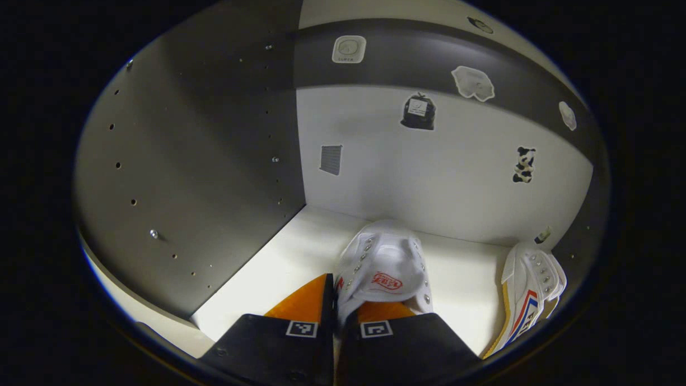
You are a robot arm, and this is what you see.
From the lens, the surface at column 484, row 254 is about 7.3 in away.
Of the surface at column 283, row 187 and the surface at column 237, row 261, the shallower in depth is the surface at column 237, row 261.
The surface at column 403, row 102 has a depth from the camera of 5.8 in.
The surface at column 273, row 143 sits 7.2 in from the camera.
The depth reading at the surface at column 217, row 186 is 5.1 in.
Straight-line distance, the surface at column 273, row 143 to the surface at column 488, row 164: 9.5 in.
